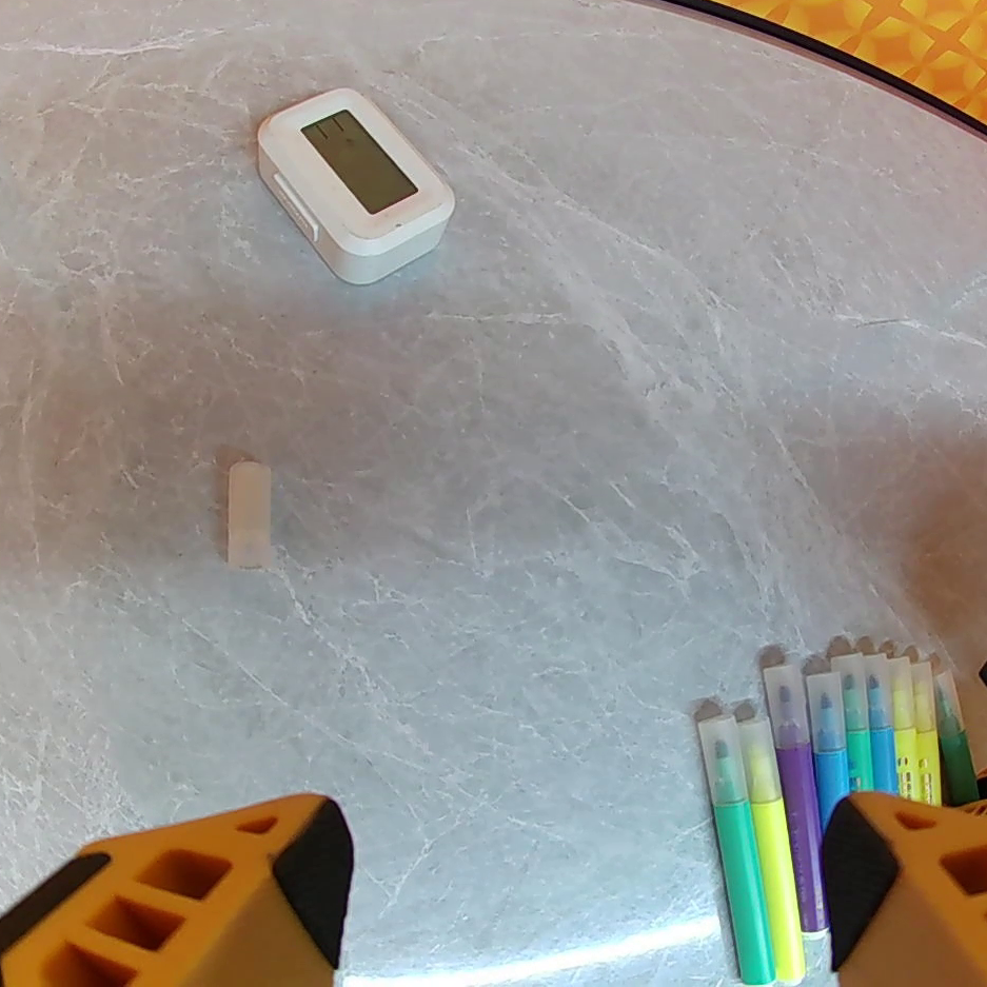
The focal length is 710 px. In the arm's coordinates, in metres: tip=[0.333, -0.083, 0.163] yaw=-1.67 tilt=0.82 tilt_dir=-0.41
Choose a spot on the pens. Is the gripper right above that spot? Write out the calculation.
Pens: at (828, 752)
Going straight down, the gripper lands at: (394, 732)
Gap right in the image ≈ 0.180 m
Gap up in the image ≈ -0.018 m
Image right, in the arm's axes = (cos(yaw), sin(yaw)) = (cos(-1.67), sin(-1.67)) = (-0.099, -0.995)
Image up, in the arm's axes = (-sin(yaw), cos(yaw)) = (0.995, -0.099)
Move = gap right × image right + gap up × image up = 0.180 × (-0.099, -0.995) + (-0.018) × (0.995, -0.099) = (-0.036, -0.177) m
Target = tip + move = (0.333, -0.083) + (-0.036, -0.177) = (0.297, -0.260) m
Distance to move = √((-0.036)² + (-0.177)²) = 0.181 m
Lined up (within 0.02 m)? 0.181 ≥ 0.02, so no
